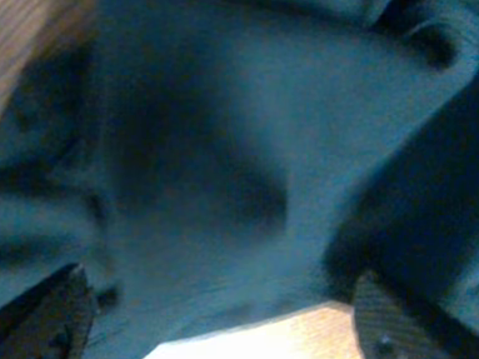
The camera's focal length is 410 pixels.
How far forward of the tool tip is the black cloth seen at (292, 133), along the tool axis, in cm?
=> 2.9 centimeters
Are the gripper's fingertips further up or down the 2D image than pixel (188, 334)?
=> up
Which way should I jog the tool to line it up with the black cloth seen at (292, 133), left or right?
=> right
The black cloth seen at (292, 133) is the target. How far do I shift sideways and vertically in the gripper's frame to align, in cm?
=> right 1.9 centimeters, then up 2.7 centimeters
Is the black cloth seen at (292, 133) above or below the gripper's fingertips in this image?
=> above
